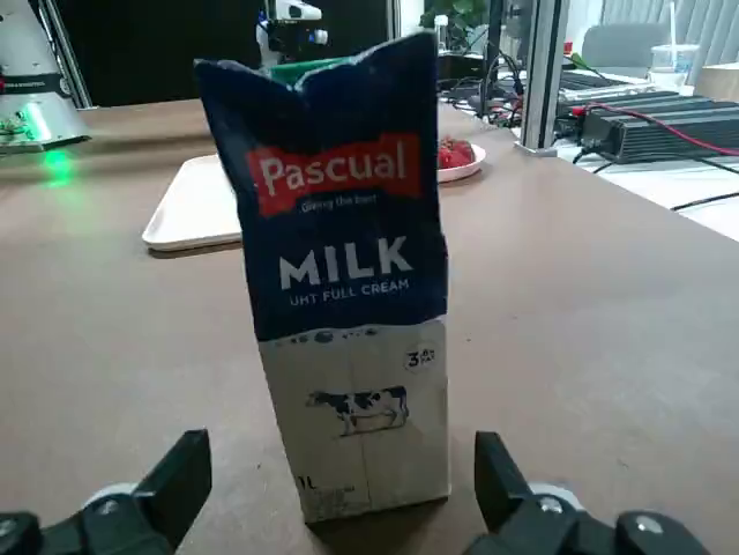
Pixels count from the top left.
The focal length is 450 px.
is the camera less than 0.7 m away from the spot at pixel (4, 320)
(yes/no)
yes
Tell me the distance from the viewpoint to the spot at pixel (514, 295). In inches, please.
14 in
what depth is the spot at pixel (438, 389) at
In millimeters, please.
180 mm
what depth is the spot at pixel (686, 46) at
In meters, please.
1.03 m
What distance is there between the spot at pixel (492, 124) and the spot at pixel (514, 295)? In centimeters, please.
70 cm
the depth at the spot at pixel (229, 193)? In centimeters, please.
63 cm
